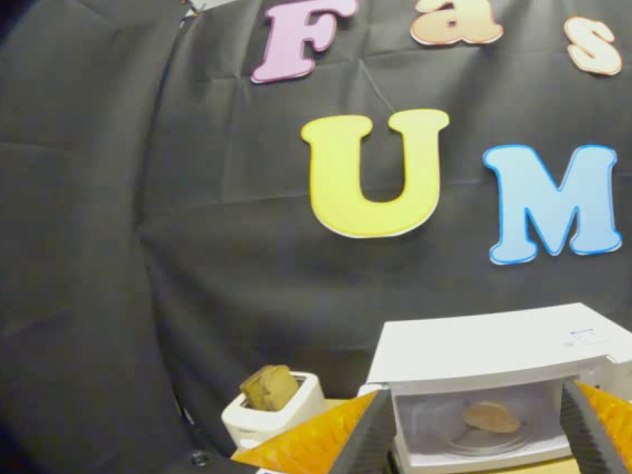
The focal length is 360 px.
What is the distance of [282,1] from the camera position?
0.913m

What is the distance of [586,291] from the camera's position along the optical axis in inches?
25.96

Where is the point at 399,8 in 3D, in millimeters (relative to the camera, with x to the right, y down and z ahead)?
(153, -746, 815)

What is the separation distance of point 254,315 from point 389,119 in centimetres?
63.2

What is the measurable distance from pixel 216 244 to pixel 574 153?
3.078 feet

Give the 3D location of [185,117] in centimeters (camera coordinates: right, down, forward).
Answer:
(-41.9, -36.9, 94.3)

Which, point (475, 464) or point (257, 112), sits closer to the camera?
point (475, 464)

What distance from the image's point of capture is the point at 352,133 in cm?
81.2

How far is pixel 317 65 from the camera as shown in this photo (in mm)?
862

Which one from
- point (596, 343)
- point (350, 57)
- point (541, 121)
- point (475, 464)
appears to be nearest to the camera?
point (596, 343)

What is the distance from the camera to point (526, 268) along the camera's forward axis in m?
0.705

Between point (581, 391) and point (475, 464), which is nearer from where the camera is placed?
point (581, 391)

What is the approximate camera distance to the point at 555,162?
68.5 centimetres

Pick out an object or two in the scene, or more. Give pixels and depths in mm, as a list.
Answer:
- white microwave (516, 347): 455 mm

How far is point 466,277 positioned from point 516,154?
357mm

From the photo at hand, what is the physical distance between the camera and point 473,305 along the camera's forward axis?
742 mm

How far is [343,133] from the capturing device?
81.8 cm

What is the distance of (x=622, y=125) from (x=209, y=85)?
3.855 feet
